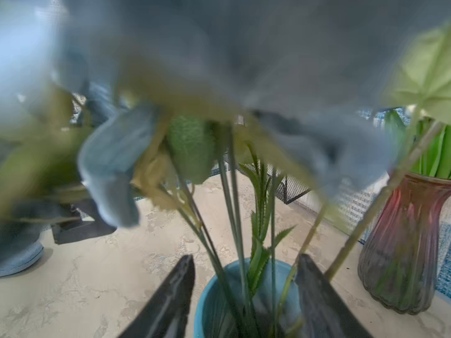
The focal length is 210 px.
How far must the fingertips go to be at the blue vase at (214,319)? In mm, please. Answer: 61 mm
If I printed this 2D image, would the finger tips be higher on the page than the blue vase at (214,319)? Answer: yes
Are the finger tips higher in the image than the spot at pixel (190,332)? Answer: yes
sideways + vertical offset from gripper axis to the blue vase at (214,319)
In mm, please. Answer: 18 mm left / 58 mm down
